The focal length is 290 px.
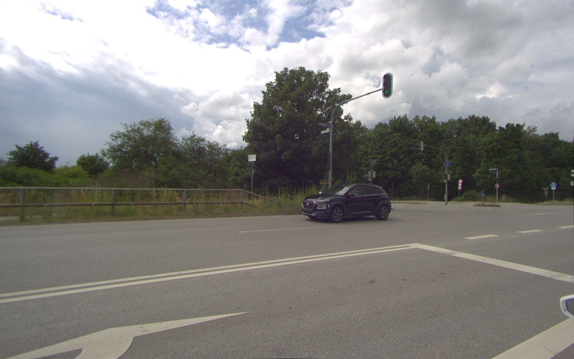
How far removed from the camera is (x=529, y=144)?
195 ft

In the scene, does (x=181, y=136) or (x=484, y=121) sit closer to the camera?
(x=181, y=136)

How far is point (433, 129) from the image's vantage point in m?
56.1

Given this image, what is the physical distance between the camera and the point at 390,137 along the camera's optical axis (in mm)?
54515

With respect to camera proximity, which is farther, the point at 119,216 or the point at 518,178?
the point at 518,178

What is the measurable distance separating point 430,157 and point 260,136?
41389mm

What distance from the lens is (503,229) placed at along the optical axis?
32.2 feet

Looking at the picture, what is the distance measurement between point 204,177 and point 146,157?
604 centimetres

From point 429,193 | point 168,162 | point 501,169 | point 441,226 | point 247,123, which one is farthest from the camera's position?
point 429,193

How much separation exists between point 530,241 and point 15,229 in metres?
14.0

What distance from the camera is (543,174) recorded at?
2121 inches

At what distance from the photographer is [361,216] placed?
13.1 m

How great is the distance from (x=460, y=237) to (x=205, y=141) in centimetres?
2158

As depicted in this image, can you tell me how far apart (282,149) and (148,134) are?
10.1m

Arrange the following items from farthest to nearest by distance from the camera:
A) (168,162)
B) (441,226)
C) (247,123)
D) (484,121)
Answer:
(484,121)
(247,123)
(168,162)
(441,226)

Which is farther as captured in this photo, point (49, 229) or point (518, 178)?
point (518, 178)

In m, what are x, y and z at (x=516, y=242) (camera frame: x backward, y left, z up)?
(-7.56, -5.82, -1.51)

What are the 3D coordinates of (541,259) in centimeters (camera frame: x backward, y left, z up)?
(-597, -511, -151)

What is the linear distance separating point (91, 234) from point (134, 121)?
53.2 ft

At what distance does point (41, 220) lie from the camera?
960 cm

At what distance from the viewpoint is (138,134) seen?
71.4 ft

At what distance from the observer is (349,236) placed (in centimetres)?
806

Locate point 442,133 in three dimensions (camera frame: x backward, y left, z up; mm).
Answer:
(-66869, -34853, 10447)
